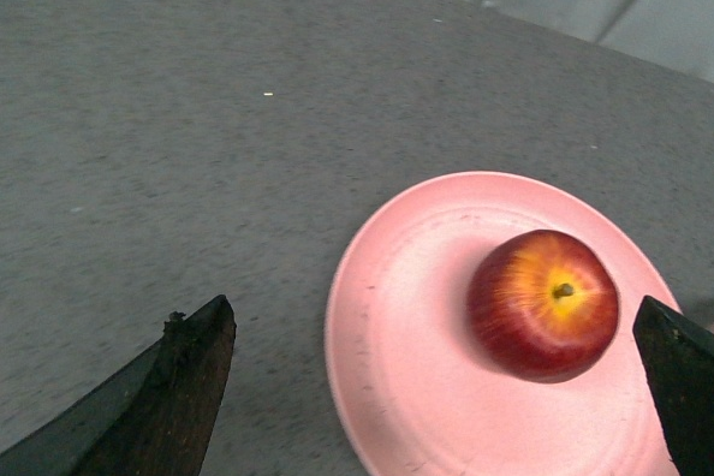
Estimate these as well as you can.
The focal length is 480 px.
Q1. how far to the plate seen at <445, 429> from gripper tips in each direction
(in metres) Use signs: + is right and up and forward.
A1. (0.024, -0.162, 0.094)

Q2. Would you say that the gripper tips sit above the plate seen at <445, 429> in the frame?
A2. yes

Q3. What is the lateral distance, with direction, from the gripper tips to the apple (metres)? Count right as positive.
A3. 0.069

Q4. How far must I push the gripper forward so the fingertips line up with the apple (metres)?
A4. 0.107

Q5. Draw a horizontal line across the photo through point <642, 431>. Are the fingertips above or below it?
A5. above

